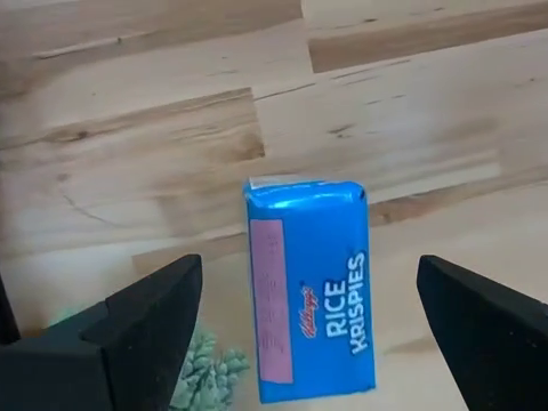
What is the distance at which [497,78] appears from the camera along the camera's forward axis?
9.50 inches

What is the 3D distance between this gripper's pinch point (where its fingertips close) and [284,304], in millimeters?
19

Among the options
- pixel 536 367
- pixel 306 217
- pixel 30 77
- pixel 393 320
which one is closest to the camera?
pixel 536 367

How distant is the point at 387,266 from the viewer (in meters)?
0.255

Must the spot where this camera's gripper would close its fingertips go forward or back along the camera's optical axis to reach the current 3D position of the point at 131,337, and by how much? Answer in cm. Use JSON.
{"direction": "back", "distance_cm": 4.4}

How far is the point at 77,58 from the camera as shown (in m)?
0.225

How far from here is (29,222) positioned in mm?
237

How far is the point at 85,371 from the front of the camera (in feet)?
0.172

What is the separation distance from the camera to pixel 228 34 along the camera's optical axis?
0.749ft

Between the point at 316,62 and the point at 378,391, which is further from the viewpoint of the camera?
the point at 378,391

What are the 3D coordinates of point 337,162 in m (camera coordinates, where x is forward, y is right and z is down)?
(0.243, 0.042, -0.028)

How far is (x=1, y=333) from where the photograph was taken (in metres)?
0.235

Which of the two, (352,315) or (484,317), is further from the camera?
(352,315)

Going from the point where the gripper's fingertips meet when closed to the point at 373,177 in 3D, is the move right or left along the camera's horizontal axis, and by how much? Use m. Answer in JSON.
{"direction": "right", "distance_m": 0.055}

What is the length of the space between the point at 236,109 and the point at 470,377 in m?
0.195

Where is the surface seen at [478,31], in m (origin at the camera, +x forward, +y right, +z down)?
(0.236, 0.133, -0.113)

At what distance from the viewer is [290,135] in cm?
23.9

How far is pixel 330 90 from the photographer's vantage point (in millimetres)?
237

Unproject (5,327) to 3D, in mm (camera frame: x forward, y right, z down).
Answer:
(237, -172, 78)

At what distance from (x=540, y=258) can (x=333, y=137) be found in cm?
17.6

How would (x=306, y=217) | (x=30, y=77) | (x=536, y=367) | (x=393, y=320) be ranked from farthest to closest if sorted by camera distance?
(x=393, y=320)
(x=30, y=77)
(x=306, y=217)
(x=536, y=367)

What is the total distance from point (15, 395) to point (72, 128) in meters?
0.224

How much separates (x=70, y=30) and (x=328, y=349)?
231 millimetres

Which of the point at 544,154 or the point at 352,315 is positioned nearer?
the point at 352,315

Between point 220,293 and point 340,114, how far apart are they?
0.470 feet

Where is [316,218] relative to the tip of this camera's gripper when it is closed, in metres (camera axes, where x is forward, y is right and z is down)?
(0.009, 0.002, -0.016)

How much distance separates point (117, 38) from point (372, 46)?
0.519 feet
